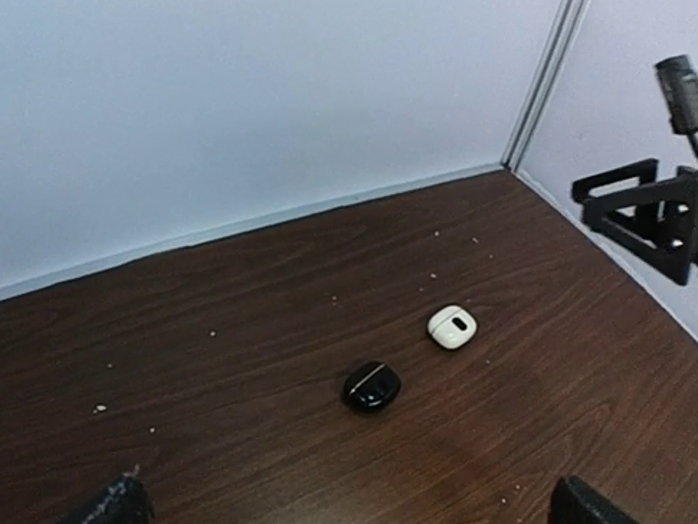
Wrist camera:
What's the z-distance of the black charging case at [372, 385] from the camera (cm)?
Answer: The camera is 44.6 cm from the black charging case at [372, 385].
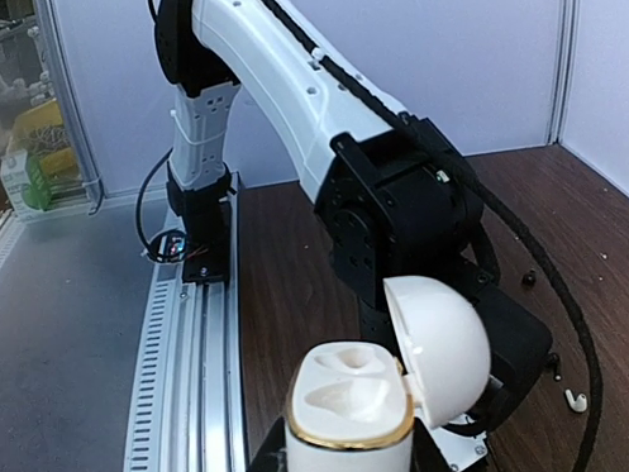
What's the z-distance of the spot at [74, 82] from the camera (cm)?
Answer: The camera is 66.8 cm from the spot at [74, 82].
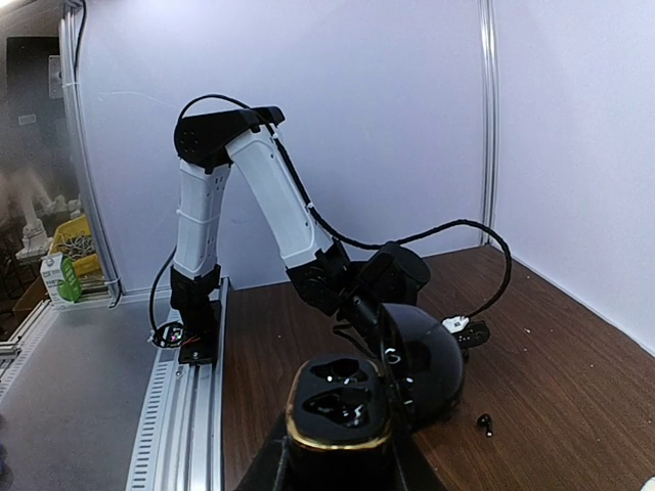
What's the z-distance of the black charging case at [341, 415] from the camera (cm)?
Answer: The camera is 6.6 cm from the black charging case at [341, 415].
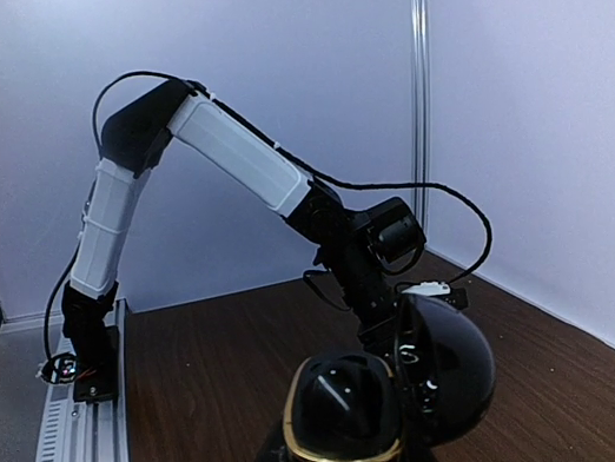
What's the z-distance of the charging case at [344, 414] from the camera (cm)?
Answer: The camera is 6.4 cm from the charging case at [344, 414].
